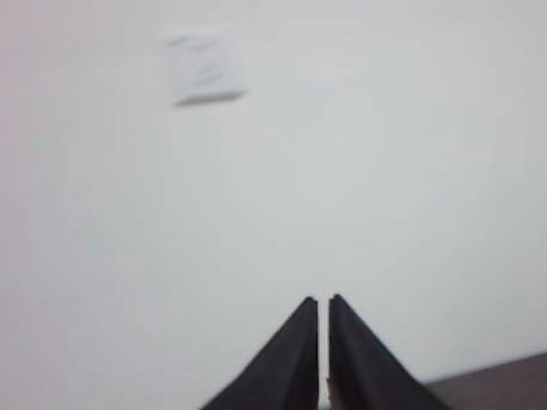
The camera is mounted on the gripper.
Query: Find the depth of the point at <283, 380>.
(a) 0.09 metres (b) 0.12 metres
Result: a
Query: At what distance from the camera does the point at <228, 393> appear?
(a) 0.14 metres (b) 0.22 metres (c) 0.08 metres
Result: c
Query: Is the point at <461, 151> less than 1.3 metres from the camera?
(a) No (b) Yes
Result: b
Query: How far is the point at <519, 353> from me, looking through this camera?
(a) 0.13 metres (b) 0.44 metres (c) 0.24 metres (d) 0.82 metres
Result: d
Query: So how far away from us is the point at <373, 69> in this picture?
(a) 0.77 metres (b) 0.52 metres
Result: a
